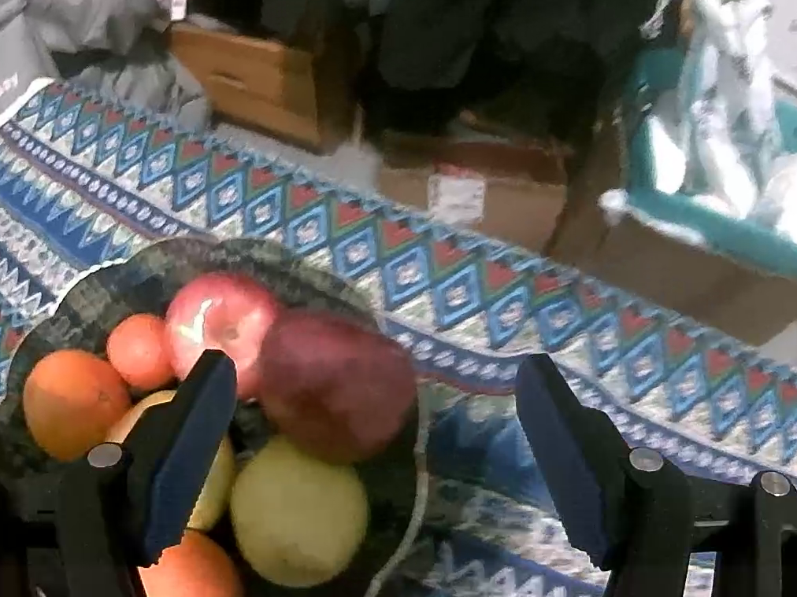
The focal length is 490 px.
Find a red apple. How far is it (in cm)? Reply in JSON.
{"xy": [339, 387], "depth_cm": 18.1}
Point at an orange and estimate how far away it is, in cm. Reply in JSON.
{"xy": [195, 593], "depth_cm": 14.3}
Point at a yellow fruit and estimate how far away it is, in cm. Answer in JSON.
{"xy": [296, 507], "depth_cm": 17.5}
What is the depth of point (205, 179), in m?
0.352
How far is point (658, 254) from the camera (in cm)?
43.3
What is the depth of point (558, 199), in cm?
64.0
